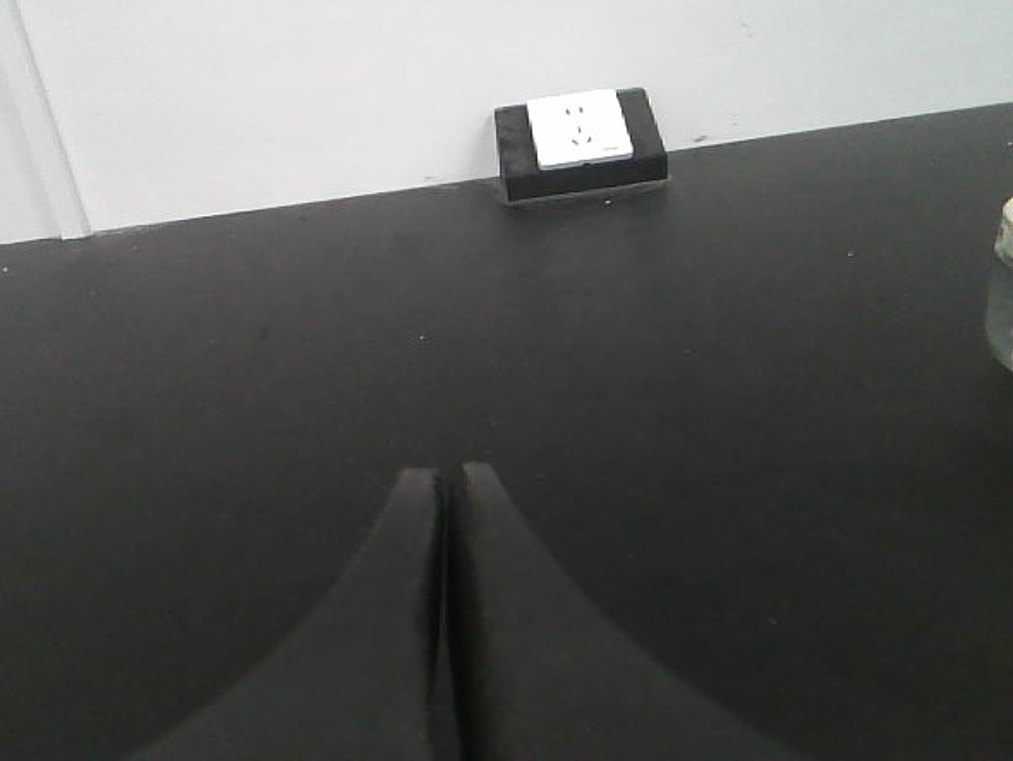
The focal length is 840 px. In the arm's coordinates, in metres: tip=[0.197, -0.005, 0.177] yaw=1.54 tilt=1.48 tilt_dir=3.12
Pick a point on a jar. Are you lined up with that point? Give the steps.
Jar: at (1000, 289)
Going straight down, the gripper lands: below the image
Gap right in the image ~ 0.256 m
Gap up in the image ~ 0.272 m
Image right, in the arm's axes = (cos(yaw), sin(yaw)) = (cos(1.54), sin(1.54)) = (0.031, 1.000)
Image up, in the arm's axes = (-sin(yaw), cos(yaw)) = (-1.000, 0.031)
Move = gap right * image right + gap up * image up = 0.256 * (0.031, 1.000) + 0.272 * (-1.000, 0.031) = (-0.264, 0.264) m
Goal = tip + move = (0.197, -0.005) + (-0.264, 0.264) = (-0.067, 0.259) m
Distance to move = sqrt((-0.264)**2 + 0.264**2) = 0.373 m
Lined up (within 0.02 m)? 0.373 >= 0.02, so no
